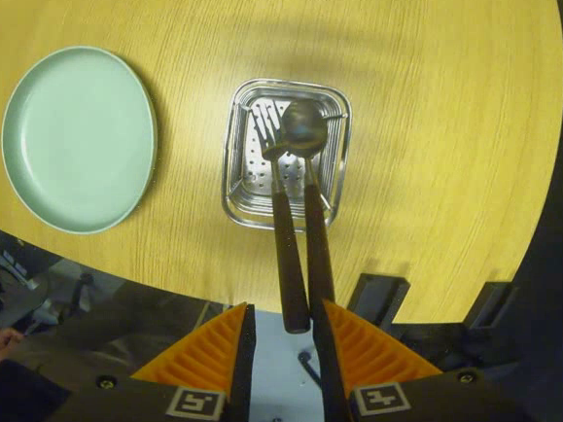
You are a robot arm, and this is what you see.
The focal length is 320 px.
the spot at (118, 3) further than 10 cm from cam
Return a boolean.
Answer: true
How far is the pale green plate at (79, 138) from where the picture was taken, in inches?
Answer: 11.4
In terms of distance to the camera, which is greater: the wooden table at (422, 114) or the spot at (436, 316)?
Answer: spot at (436, 316)
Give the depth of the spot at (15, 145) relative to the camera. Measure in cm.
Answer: 27.1
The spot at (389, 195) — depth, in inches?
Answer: 12.0
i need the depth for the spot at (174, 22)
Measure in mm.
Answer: 258
